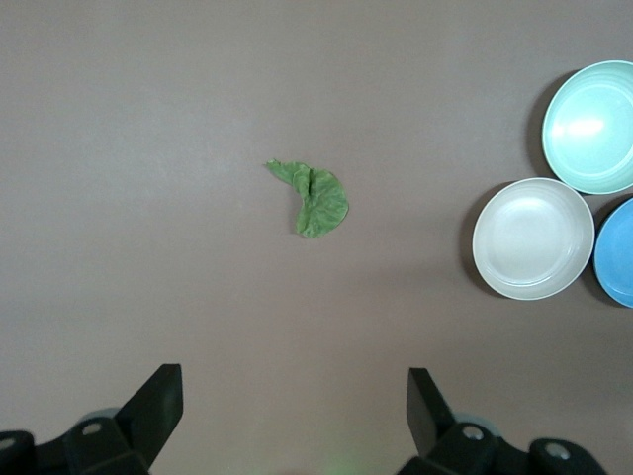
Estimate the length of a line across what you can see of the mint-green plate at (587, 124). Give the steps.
True size ≈ 18.7 cm
Opposite edges: (587, 67), (587, 192)
Size in pixels = 192 - 67 = 125 px
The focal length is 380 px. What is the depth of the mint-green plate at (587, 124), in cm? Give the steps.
Distance = focal length * true size / size in pixels = 380 * 18.7 / 125 = 56.8 cm
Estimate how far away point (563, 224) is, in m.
0.624
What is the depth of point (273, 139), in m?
0.600
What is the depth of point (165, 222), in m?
0.618
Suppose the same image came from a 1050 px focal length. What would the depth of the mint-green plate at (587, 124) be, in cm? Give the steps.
Distance = focal length * true size / size in pixels = 1050 * 18.7 / 125 = 157.1 cm
